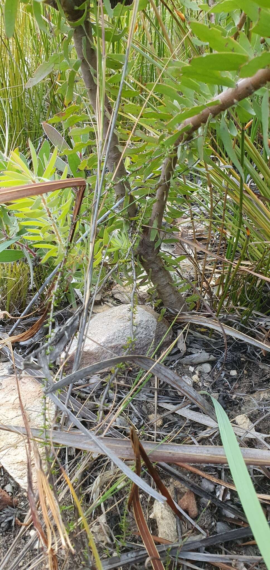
Between the rock at <119, 334> and the point at <120, 245>, what's the distance? 20.9 cm.
what depth is the point at <120, 245> at 79.8 cm.
For the rock at <119, 334> and the point at <9, 457>, which is farther from the camera? The rock at <119, 334>.
does the camera sit more than 40 cm from the point at <204, 360>
Yes or no? Yes.
Range to the point at <115, 328>? 90.0 cm.
